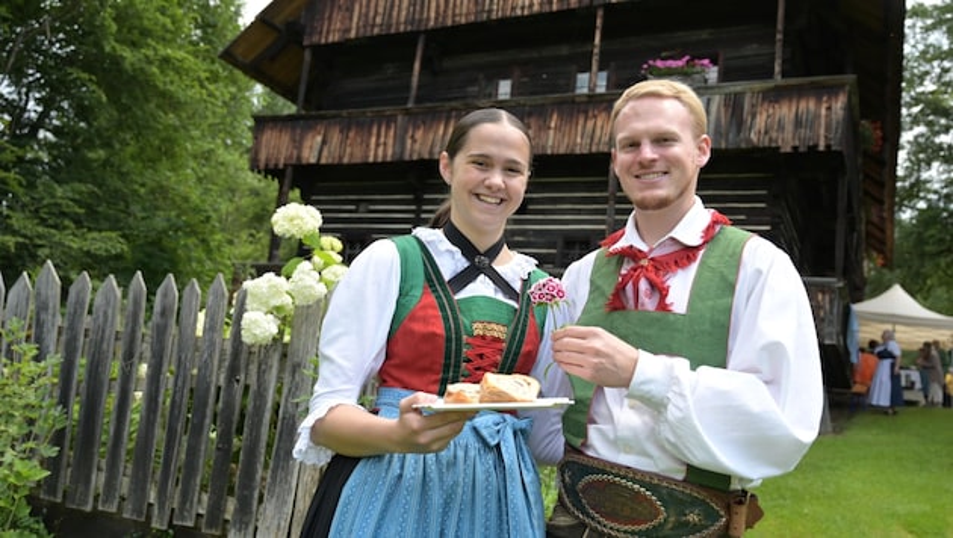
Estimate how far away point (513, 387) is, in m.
1.42
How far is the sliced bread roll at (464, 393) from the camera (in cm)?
139.5
